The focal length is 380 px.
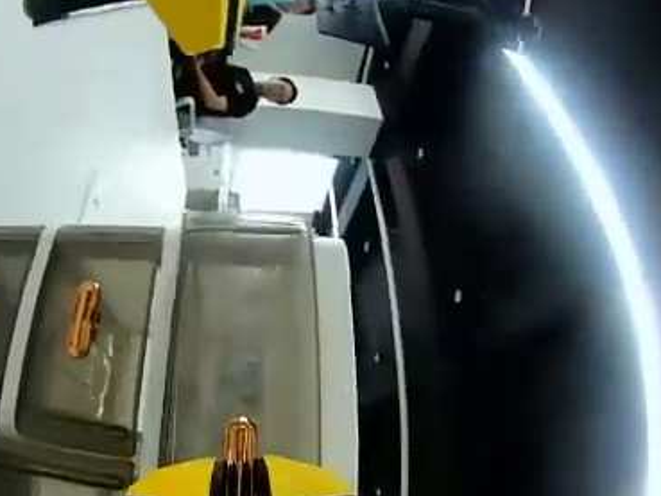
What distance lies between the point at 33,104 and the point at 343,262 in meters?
0.27

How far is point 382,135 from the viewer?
450.4cm

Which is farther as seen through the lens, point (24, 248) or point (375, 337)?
point (375, 337)

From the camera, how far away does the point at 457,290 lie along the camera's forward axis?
10.007ft

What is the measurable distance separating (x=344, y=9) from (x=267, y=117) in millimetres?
2638

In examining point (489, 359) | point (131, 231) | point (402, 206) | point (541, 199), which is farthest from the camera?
point (402, 206)

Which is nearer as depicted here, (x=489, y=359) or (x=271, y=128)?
(x=489, y=359)

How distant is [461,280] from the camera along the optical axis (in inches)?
119.16

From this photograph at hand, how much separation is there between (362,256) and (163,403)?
15.799 ft

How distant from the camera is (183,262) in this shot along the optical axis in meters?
0.16

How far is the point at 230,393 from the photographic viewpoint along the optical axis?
137 mm

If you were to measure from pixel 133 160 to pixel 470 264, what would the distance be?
2843 mm

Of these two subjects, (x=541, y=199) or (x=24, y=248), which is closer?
(x=24, y=248)

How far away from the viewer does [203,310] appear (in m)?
0.15

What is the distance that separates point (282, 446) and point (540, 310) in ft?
8.34

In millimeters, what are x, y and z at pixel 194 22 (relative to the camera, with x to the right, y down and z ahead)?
(-25, -48, 66)

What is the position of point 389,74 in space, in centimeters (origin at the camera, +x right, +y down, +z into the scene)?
(81.2, -210.3, 425.9)

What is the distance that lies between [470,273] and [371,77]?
120.32 inches

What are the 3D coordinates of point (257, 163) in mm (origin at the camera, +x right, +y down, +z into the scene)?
(-947, -1137, 4919)

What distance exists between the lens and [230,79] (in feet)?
6.85

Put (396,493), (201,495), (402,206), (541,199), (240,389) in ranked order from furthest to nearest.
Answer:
(402,206)
(396,493)
(541,199)
(240,389)
(201,495)

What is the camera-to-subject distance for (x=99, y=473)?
0.348ft

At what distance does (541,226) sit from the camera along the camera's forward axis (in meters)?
2.27
